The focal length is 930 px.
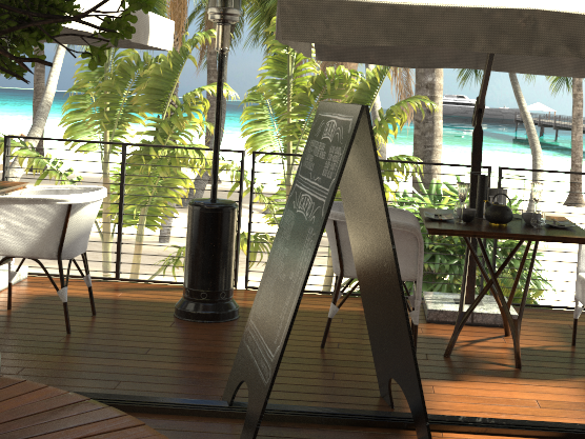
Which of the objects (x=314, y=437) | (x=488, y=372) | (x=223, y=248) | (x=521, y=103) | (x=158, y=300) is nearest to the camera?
(x=314, y=437)

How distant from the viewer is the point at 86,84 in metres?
12.4

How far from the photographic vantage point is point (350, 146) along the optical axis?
3.56 meters

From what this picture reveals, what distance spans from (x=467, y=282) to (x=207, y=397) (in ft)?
7.90

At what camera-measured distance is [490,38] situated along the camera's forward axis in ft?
13.7

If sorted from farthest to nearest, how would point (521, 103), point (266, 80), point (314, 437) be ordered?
point (521, 103)
point (266, 80)
point (314, 437)

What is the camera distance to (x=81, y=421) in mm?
2570

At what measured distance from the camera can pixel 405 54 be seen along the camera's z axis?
6.55 m

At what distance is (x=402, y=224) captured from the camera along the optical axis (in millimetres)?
5116

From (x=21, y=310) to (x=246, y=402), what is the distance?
2.19m

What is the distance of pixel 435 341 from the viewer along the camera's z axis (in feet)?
18.3

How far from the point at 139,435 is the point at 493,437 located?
2040 millimetres

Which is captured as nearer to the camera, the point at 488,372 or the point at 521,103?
the point at 488,372

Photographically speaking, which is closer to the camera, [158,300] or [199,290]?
[199,290]

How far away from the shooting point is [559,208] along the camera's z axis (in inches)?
1411

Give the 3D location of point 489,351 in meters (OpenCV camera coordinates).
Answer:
(1.15, 0.76, 5.43)

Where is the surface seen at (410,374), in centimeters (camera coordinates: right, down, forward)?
(48, 63, 384)

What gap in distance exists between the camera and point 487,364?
514cm

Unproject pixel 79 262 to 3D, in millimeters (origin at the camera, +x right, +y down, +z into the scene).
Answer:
(-4001, 789, 18221)

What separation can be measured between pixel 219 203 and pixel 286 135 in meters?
6.88

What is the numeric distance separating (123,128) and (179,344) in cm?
765

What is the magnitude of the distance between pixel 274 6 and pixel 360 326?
90.3 feet
